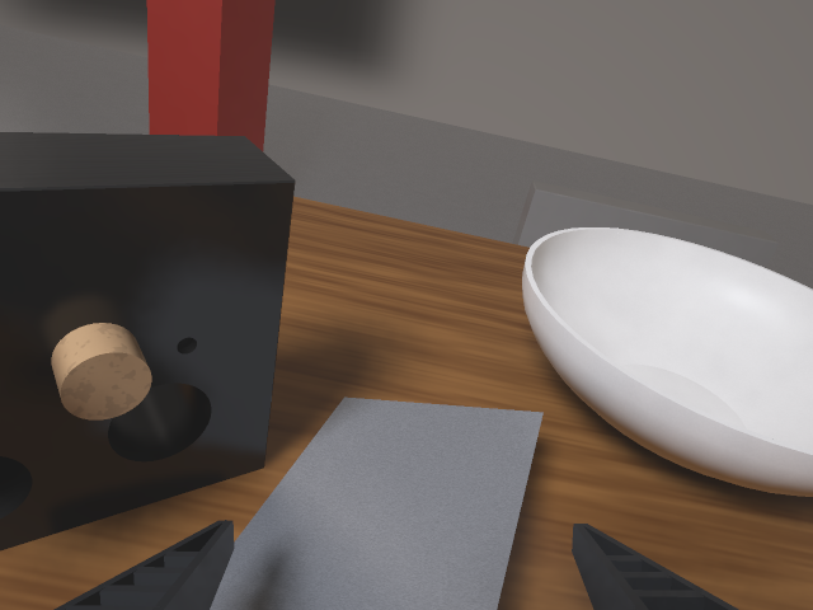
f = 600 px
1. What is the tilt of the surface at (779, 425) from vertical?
62 deg
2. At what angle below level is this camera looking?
30 deg
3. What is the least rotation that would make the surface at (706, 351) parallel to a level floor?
32 deg
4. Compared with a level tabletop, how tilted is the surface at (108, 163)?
0 deg
